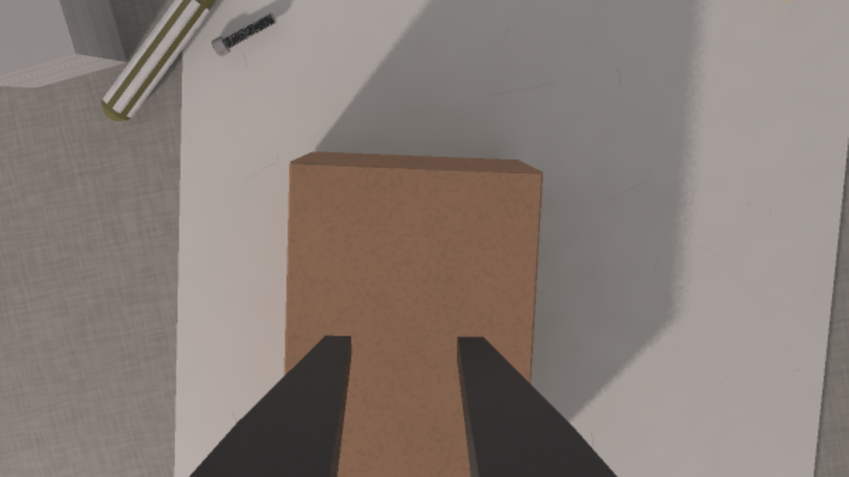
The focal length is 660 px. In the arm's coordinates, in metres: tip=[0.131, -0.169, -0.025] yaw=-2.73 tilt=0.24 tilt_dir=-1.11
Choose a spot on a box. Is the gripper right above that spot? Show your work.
Box: at (409, 301)
Going straight down, the gripper lands at: (406, 285)
Error right in the image ≈ 0.001 m
Error up in the image ≈ -0.006 m
Image right, in the arm's axes = (cos(yaw), sin(yaw)) = (cos(-2.73), sin(-2.73)) = (-0.916, -0.400)
Image up, in the arm's axes = (-sin(yaw), cos(yaw)) = (0.400, -0.916)
Move = error right · image right + error up · image up = 0.001 · (-0.916, -0.400) + (-0.006) · (0.400, -0.916) = (-0.003, 0.005) m
Goal = tip + move = (0.131, -0.169) + (-0.003, 0.005) = (0.128, -0.164) m
Distance to move = √((-0.003)² + 0.005²) = 0.006 m
Lined up (within 0.02 m)? 0.006 < 0.02, so yes
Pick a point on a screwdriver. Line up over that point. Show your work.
Screwdriver: at (188, 11)
Going straight down, the gripper lands at: (406, 285)
Error right in the image ≈ -0.089 m
Error up in the image ≈ 0.100 m
Image right, in the arm's axes = (cos(yaw), sin(yaw)) = (cos(-2.73), sin(-2.73)) = (-0.916, -0.400)
Image up, in the arm's axes = (-sin(yaw), cos(yaw)) = (0.400, -0.916)
Move = error right · image right + error up · image up = -0.089 · (-0.916, -0.400) + 0.100 · (0.400, -0.916) = (0.122, -0.056) m
Goal = tip + move = (0.131, -0.169) + (0.122, -0.056) = (0.253, -0.225) m
Distance to move = √(0.122² + (-0.056)²) = 0.134 m
Lined up to begin with (within 0.02 m)? 0.134 ≥ 0.02, so no
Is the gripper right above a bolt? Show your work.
Bolt: at (241, 34)
Going straight down, the gripper lands at: (406, 285)
Error right in the image ≈ -0.070 m
Error up in the image ≈ 0.092 m
Image right, in the arm's axes = (cos(yaw), sin(yaw)) = (cos(-2.73), sin(-2.73)) = (-0.916, -0.400)
Image up, in the arm's axes = (-sin(yaw), cos(yaw)) = (0.400, -0.916)
Move = error right · image right + error up · image up = -0.070 · (-0.916, -0.400) + 0.092 · (0.400, -0.916) = (0.101, -0.056) m
Goal = tip + move = (0.131, -0.169) + (0.101, -0.056) = (0.232, -0.225) m
Distance to move = √(0.101² + (-0.056)²) = 0.115 m
Lined up (within 0.02 m)? 0.115 ≥ 0.02, so no
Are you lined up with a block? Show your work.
Block: at (28, 4)
Going straight down, the gripper lands at: (406, 285)
Error right in the image ≈ -0.137 m
Error up in the image ≈ 0.098 m
Image right, in the arm's axes = (cos(yaw), sin(yaw)) = (cos(-2.73), sin(-2.73)) = (-0.916, -0.400)
Image up, in the arm's axes = (-sin(yaw), cos(yaw)) = (0.400, -0.916)
Move = error right · image right + error up · image up = -0.137 · (-0.916, -0.400) + 0.098 · (0.400, -0.916) = (0.165, -0.035) m
Goal = tip + move = (0.131, -0.169) + (0.165, -0.035) = (0.296, -0.204) m
Distance to move = √(0.165² + (-0.035)²) = 0.169 m
Lined up (within 0.02 m)? 0.169 ≥ 0.02, so no
